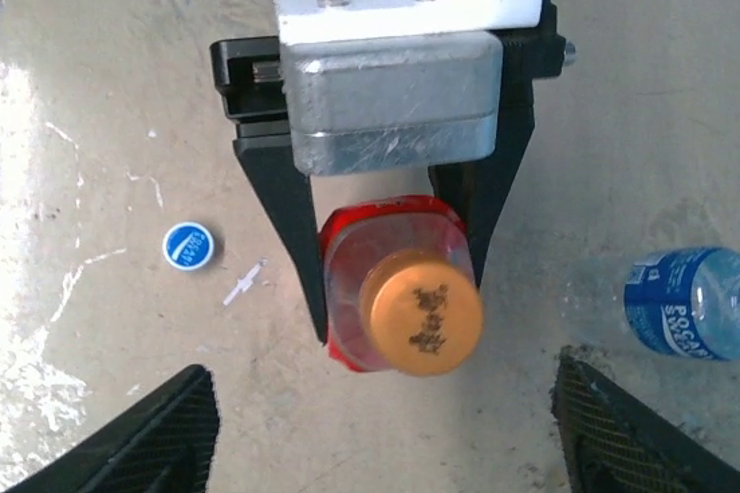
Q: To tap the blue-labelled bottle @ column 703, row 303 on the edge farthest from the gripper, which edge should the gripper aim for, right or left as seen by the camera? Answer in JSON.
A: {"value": "right"}
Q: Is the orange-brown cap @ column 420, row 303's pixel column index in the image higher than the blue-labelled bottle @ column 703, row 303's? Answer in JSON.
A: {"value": "no"}
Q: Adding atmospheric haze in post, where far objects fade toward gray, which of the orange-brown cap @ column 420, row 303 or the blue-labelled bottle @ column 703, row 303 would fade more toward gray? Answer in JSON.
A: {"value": "the blue-labelled bottle"}
